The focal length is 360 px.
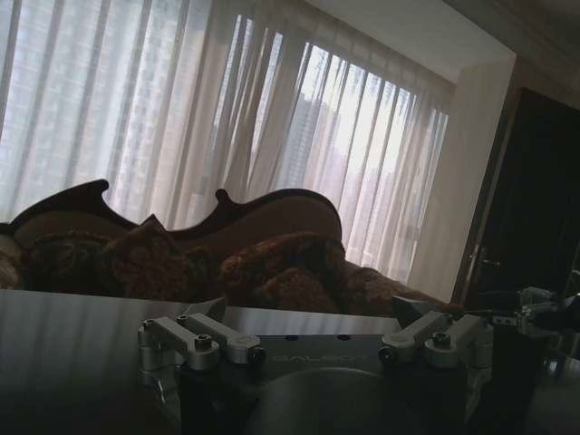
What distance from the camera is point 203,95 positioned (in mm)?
2274

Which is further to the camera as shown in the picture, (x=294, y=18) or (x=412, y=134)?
(x=412, y=134)

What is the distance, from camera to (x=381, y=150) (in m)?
3.011

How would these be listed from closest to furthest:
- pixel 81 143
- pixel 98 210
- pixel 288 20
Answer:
pixel 98 210, pixel 81 143, pixel 288 20

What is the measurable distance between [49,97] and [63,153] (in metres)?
0.300

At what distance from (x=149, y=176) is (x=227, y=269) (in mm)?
968

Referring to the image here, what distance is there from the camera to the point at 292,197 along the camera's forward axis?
1.991m

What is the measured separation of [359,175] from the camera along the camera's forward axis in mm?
2946

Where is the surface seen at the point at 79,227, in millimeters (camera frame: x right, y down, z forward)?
(-884, 26, 1480)

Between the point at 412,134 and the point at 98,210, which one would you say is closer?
the point at 98,210

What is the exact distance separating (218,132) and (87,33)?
2.890ft

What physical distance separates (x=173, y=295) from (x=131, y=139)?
1.199 metres

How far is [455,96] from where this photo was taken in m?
2.598

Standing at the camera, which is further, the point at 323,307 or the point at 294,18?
the point at 294,18

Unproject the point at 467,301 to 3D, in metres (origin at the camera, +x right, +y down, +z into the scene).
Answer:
(1.112, 0.504, 2.251)

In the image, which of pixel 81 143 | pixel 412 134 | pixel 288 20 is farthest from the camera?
pixel 412 134

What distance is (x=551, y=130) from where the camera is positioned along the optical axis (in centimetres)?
222.7

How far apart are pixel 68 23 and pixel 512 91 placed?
8.639 feet

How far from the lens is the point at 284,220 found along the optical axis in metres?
1.946

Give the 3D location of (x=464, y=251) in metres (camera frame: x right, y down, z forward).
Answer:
(1.124, 0.193, 2.313)

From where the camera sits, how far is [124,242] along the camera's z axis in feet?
4.493

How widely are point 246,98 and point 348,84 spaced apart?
856 millimetres

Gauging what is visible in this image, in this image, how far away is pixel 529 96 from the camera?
84.08 inches
